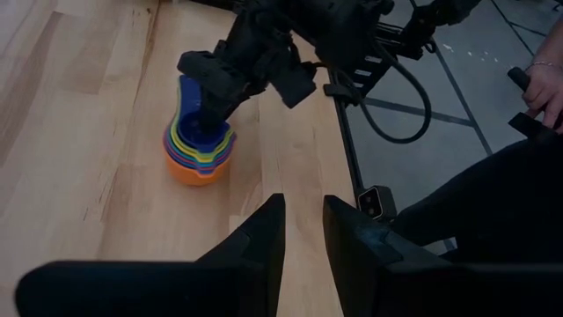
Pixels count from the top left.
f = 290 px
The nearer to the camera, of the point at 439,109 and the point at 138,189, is the point at 138,189.
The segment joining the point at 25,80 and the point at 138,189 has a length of 0.21m.
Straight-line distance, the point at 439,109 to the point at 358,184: 2.03m.
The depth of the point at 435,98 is 2.21m.
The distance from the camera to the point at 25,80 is 0.37m.
